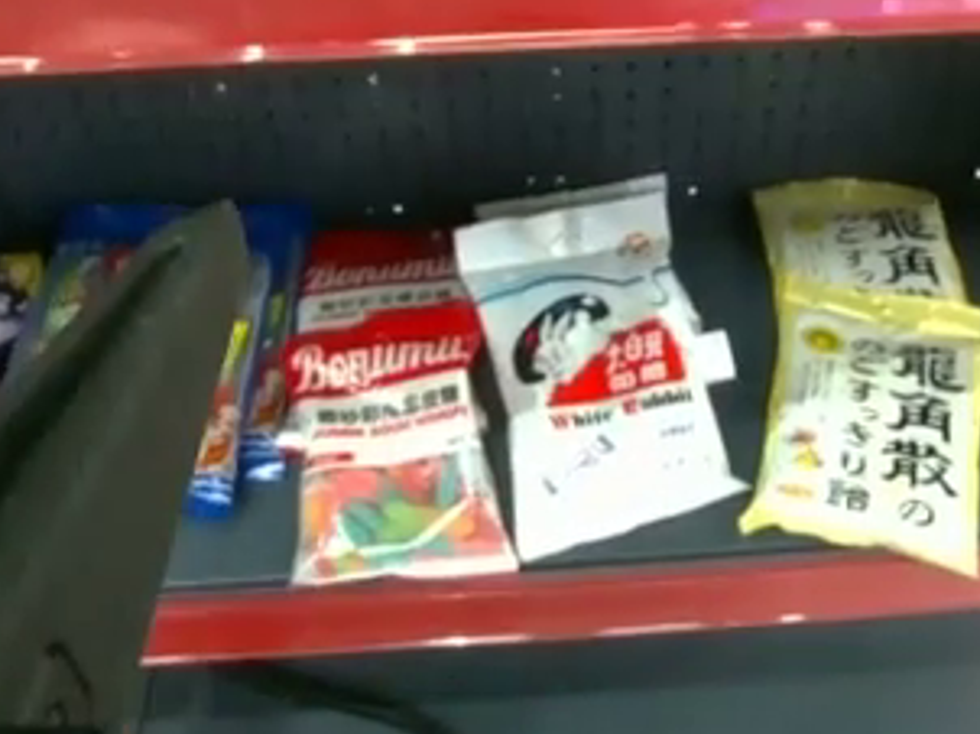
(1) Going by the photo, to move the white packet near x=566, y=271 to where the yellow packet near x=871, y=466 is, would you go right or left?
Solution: right
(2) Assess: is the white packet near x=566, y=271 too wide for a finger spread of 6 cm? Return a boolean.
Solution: true
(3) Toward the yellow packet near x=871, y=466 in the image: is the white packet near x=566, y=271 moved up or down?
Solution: down
